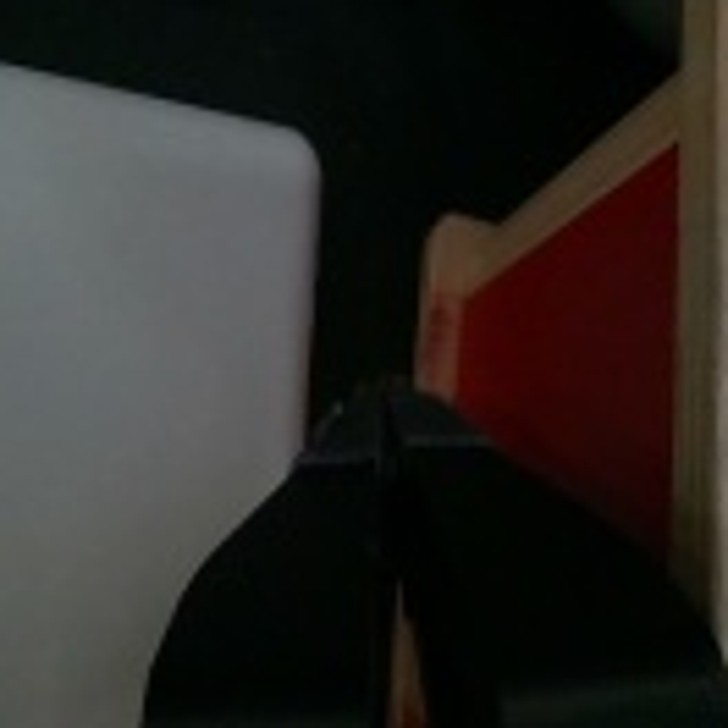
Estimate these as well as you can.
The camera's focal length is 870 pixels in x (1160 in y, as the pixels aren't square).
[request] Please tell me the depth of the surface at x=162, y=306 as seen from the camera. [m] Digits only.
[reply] 0.198
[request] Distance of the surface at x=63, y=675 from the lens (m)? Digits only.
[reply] 0.183
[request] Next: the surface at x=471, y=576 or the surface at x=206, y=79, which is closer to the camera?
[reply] surface at x=471, y=576
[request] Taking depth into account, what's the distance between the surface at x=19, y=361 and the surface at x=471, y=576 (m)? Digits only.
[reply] 0.132
